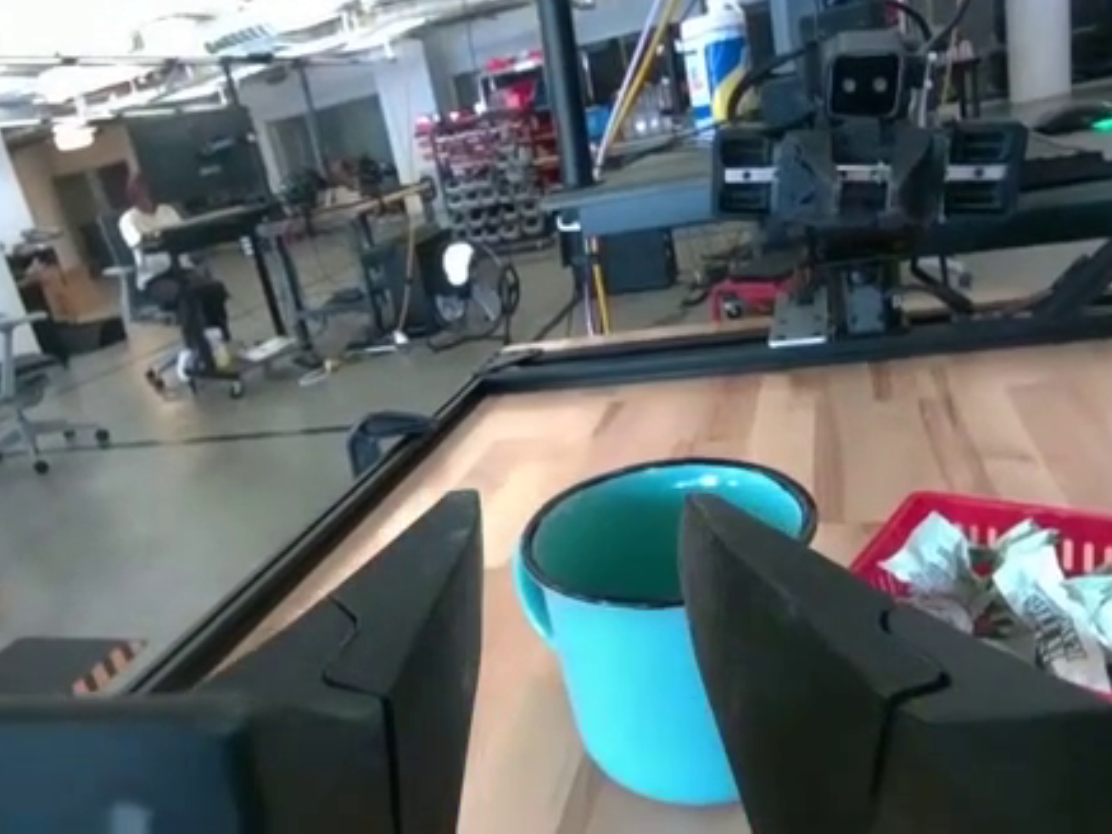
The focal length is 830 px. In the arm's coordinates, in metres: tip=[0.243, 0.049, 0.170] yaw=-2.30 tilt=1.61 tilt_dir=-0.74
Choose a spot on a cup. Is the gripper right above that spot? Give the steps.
Cup: at (642, 619)
Going straight down, the gripper lands: below the picture
Gap right in the picture ≈ 0.010 m
Gap up in the picture ≈ 0.145 m
Picture right, in the arm's axes = (cos(yaw), sin(yaw)) = (cos(-2.30), sin(-2.30)) = (-0.666, -0.746)
Picture up, in the arm's axes = (-sin(yaw), cos(yaw)) = (0.746, -0.666)
Move = gap right × picture right + gap up × picture up = 0.010 × (-0.666, -0.746) + 0.145 × (0.746, -0.666) = (0.102, -0.104) m
Goal = tip + move = (0.243, 0.049) + (0.102, -0.104) = (0.345, -0.055) m
Length of the move = √(0.102² + (-0.104)²) = 0.146 m
Lined up (within 0.02 m)? 0.146 ≥ 0.02, so no
